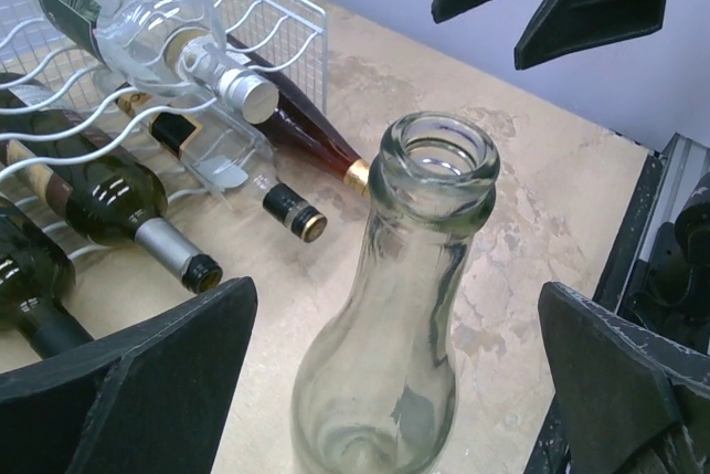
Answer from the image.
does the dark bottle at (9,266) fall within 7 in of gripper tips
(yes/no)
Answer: No
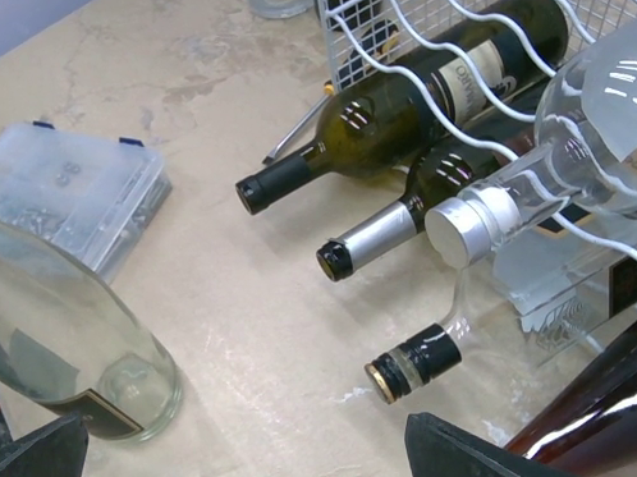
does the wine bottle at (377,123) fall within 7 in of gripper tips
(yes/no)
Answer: No
